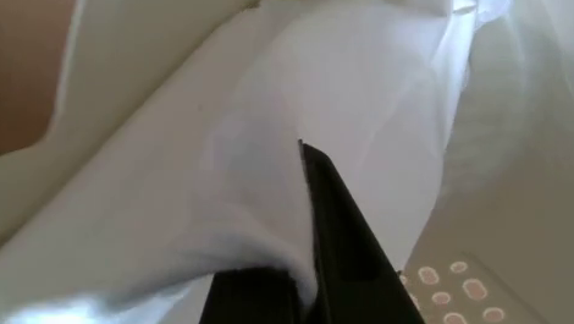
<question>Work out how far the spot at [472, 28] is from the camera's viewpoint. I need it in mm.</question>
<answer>369 mm</answer>
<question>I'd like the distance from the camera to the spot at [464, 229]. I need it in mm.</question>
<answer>443 mm</answer>
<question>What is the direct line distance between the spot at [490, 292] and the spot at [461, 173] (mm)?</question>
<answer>131 mm</answer>
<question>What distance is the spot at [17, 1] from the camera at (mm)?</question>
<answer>411 mm</answer>
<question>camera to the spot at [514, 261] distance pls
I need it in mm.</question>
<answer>385 mm</answer>
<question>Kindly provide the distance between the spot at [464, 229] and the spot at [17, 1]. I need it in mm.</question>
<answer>541 mm</answer>
